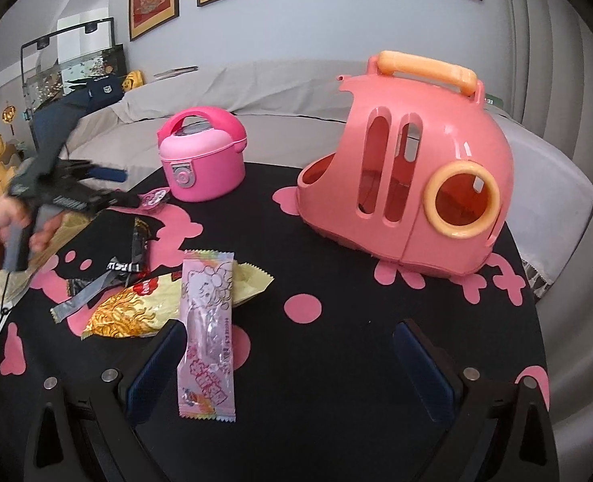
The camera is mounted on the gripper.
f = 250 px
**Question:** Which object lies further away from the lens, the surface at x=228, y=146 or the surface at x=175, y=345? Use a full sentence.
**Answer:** Of the pair the surface at x=228, y=146 and the surface at x=175, y=345, the one farther out is the surface at x=228, y=146.

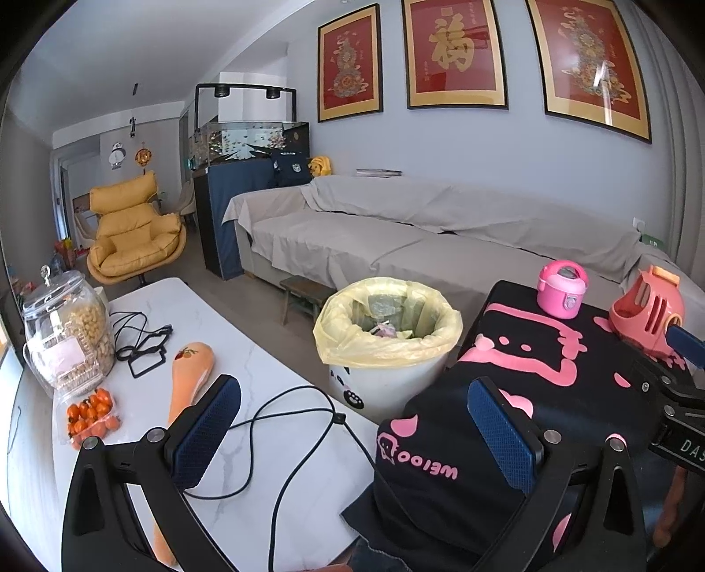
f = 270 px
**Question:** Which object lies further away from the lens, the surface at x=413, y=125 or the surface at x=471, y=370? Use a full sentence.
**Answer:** Of the pair the surface at x=413, y=125 and the surface at x=471, y=370, the one farther out is the surface at x=413, y=125.

